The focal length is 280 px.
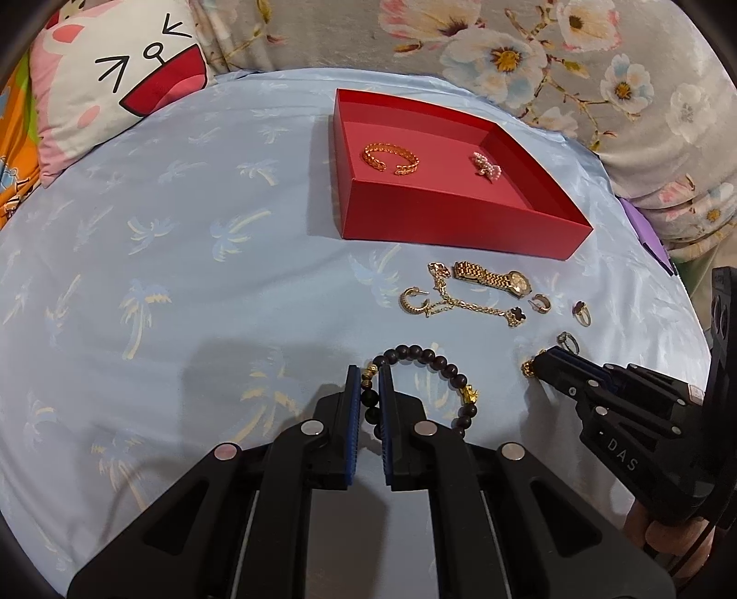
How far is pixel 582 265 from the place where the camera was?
0.254 metres

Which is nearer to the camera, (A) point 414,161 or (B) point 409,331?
(B) point 409,331

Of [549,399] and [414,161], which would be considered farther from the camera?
[414,161]

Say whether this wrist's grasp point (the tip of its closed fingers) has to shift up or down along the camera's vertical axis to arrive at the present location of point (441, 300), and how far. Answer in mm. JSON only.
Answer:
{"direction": "up", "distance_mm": 34}

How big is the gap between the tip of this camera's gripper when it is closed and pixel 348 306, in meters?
0.047

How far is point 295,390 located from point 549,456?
158mm

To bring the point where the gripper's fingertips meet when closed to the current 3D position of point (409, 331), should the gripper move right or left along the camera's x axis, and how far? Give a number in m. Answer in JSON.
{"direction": "right", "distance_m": 0.024}

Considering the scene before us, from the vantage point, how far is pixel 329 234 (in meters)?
0.195

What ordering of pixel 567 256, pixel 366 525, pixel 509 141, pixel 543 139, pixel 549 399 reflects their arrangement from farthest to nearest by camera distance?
pixel 543 139
pixel 509 141
pixel 567 256
pixel 549 399
pixel 366 525

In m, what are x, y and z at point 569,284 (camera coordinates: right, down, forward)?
(0.197, -0.014, 0.227)

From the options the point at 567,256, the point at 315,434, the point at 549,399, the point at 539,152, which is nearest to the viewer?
the point at 315,434

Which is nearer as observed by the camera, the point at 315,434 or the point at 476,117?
the point at 315,434

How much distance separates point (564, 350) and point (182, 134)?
0.456 m

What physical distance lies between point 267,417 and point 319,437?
0.197ft

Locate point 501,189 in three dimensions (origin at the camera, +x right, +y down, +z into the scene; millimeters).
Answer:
(162, -133, 300)

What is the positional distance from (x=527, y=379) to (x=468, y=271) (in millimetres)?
87

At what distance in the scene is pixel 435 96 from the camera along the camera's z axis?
0.400m

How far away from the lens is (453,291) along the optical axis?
0.189 metres

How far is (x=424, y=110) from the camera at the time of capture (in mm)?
321

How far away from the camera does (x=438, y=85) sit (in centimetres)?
43.8

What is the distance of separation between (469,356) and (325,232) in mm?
127

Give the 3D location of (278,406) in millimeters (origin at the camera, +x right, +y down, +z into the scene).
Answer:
(-43, 52, 125)

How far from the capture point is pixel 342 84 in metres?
0.391

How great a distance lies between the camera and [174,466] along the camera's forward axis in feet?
0.306

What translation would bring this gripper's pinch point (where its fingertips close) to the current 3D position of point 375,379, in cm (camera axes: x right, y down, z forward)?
(0.4, 0.6, 1.0)

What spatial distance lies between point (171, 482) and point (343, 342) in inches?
4.72

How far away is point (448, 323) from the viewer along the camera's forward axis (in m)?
0.173
